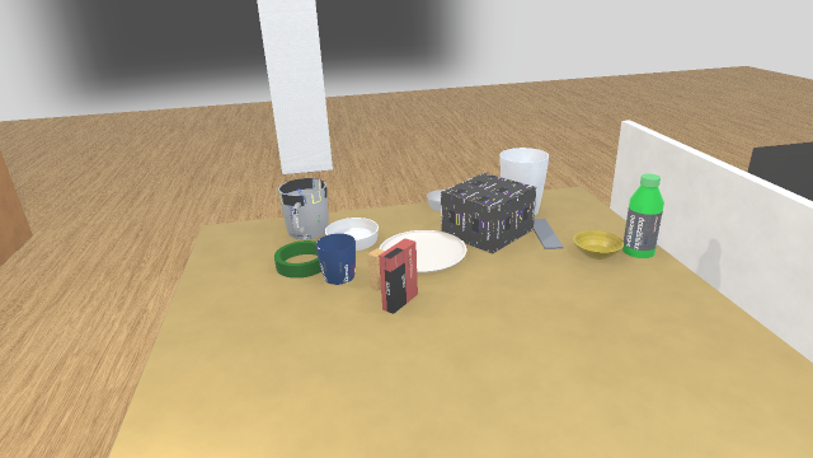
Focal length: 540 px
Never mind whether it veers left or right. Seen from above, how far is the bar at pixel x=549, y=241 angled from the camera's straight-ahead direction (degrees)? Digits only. 1
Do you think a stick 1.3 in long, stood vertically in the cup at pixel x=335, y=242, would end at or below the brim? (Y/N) Y
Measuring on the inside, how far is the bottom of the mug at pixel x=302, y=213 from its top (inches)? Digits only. 3.4
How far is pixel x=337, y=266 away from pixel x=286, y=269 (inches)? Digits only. 4.0
